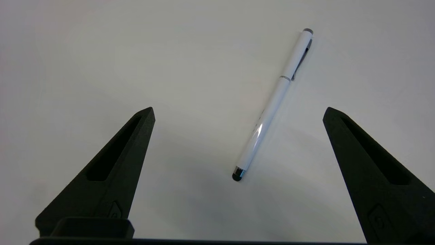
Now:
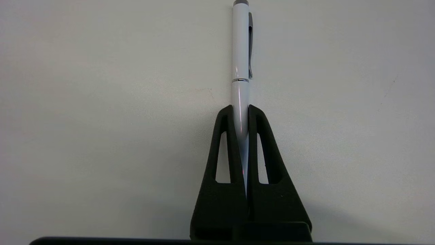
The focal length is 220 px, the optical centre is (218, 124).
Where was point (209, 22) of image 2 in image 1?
[257, 60]
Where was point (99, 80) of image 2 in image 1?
[188, 89]
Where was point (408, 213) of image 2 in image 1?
hidden
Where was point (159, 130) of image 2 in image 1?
[218, 121]
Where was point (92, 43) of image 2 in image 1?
[187, 68]
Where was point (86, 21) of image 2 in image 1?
[186, 56]
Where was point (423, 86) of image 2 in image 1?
[411, 114]
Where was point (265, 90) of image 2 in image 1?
[288, 104]
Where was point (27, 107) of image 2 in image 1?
[148, 99]
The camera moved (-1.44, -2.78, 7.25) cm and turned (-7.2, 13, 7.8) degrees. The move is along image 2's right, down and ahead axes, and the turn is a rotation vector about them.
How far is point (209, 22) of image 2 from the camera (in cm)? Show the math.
Match in image 1: (257, 60)
Lens distortion: small
Without the rotation = (257, 60) rotated by (7.2, -13, -7.8) degrees = (196, 28)
Parallax in x = 196 − 209 = -13 px
Pixels from centre = 196 − 218 = -22 px
Depth = (focal length × move right − pixels from centre × move ahead) ÷ parallax = (220 × (-1.44) − (-22) × 7.25) ÷ (-13) = (-316.8 − (-159.5)) ÷ (-13) = -157.3 ÷ (-13) = 12.1 cm
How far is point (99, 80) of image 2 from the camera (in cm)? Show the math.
Match in image 1: (188, 89)
Lens distortion: small
Without the rotation = (188, 89) rotated by (7.2, -13, -7.8) degrees = (126, 65)
Parallax in x = 126 − 99 = 27 px
Pixels from centre = 126 − 218 = -92 px
Depth = (focal length × move right − pixels from centre × move ahead) ÷ parallax = (220 × (-1.44) − (-92) × 7.25) ÷ 27 = (-316.8 − (-667)) ÷ 27 = 350.2 ÷ 27 = 13.0 cm
